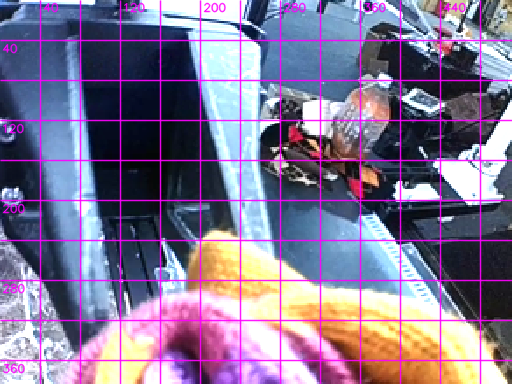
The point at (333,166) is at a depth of 0.842 m.
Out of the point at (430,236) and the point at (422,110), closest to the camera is the point at (430,236).
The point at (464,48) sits 3.343 m from the camera.
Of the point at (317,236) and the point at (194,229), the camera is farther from the point at (317,236).
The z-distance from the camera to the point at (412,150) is 2.881 m.
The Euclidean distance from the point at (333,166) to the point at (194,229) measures 0.735 m.
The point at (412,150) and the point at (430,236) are 2.252 m apart.
